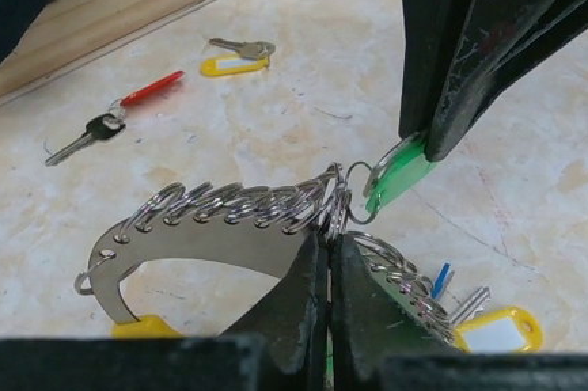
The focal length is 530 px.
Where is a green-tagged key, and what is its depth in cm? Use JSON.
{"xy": [393, 178], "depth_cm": 15.6}
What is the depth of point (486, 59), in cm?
11.8
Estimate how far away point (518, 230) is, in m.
0.28
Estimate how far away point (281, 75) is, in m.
0.38
